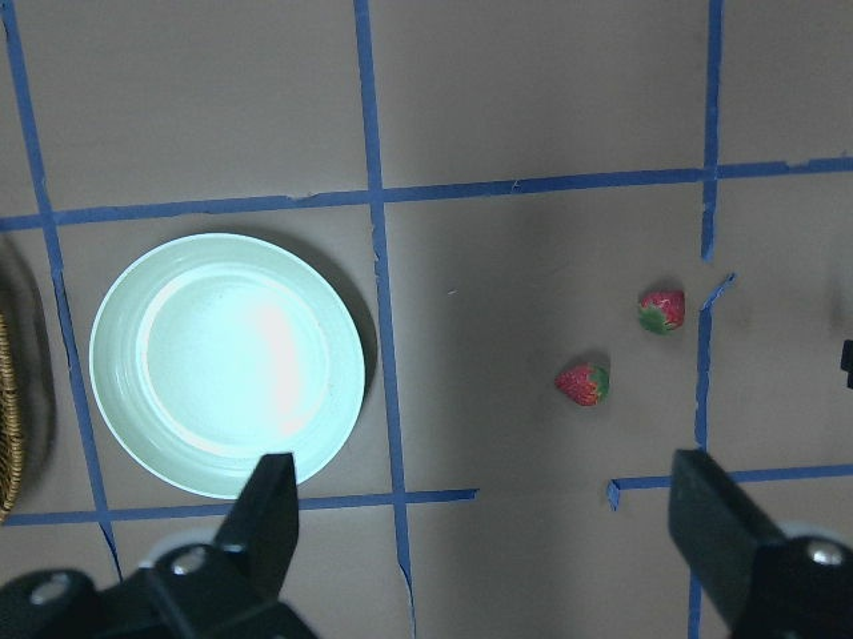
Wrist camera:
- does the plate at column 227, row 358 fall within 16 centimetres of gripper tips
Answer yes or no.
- No
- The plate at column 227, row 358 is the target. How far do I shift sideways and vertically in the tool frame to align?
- Left by 17.6 centimetres, down by 5.6 centimetres
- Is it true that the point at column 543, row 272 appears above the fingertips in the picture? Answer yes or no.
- Yes
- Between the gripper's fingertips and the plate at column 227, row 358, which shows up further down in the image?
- The gripper's fingertips
